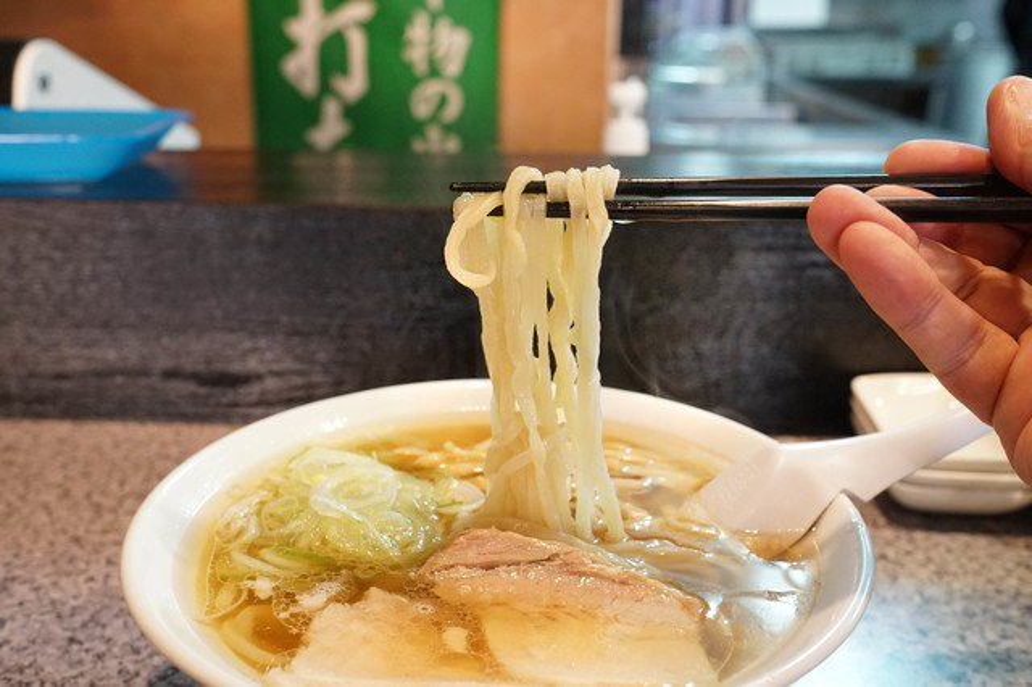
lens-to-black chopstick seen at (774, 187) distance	36 centimetres
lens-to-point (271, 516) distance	37 centimetres
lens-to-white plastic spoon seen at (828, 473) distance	36 centimetres
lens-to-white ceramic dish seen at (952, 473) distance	42 centimetres
